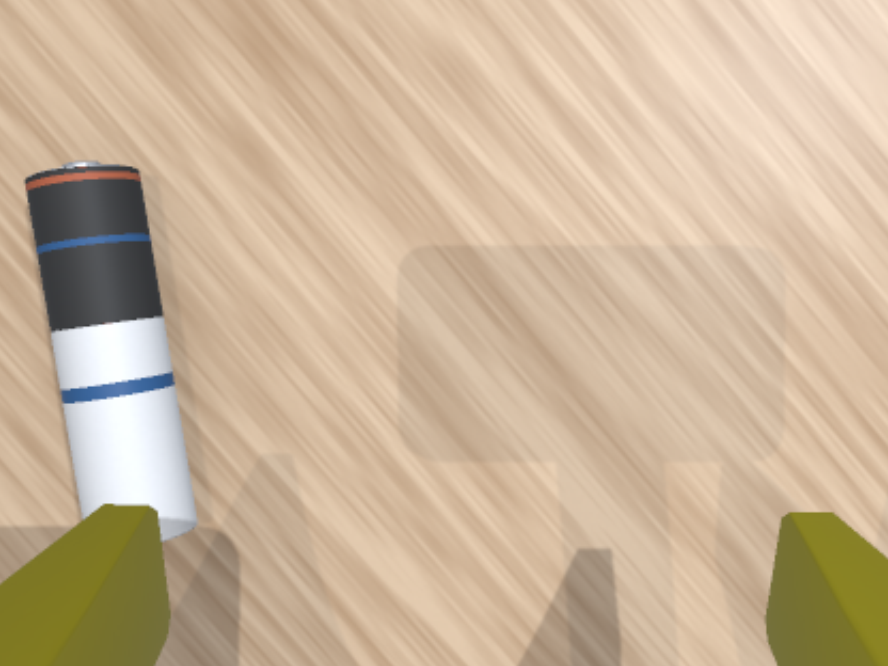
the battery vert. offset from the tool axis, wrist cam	0.010m up
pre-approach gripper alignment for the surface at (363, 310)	0.016m to the left; 0.009m up
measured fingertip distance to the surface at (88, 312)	0.063m
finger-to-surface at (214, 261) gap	0.065m
